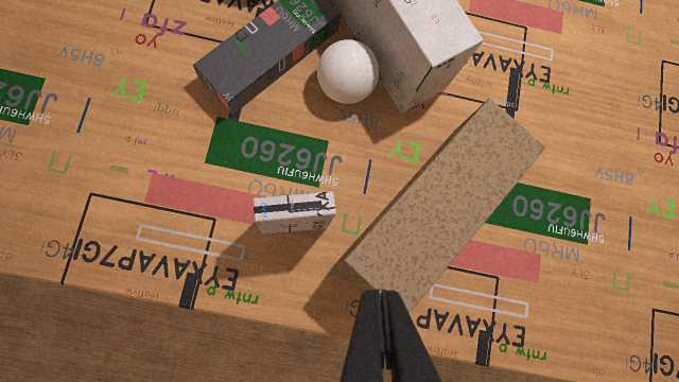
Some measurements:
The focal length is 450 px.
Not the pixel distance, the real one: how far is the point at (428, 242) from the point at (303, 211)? 10 centimeters
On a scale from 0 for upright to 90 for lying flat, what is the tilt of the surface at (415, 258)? 90°
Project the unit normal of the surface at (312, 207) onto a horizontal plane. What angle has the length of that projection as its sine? 0°
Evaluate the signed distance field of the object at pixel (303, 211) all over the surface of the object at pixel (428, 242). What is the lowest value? 3 centimeters
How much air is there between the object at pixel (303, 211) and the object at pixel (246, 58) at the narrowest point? 10 centimeters
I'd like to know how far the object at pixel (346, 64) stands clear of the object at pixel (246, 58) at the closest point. 2 centimeters
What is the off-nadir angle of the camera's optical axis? 13°
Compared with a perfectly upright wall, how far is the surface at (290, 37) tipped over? 90°
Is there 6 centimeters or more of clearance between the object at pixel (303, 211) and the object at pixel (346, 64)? yes
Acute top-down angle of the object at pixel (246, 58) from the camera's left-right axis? 43°
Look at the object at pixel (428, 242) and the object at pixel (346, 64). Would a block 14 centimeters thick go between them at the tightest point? no
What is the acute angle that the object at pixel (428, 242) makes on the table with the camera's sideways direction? 48°
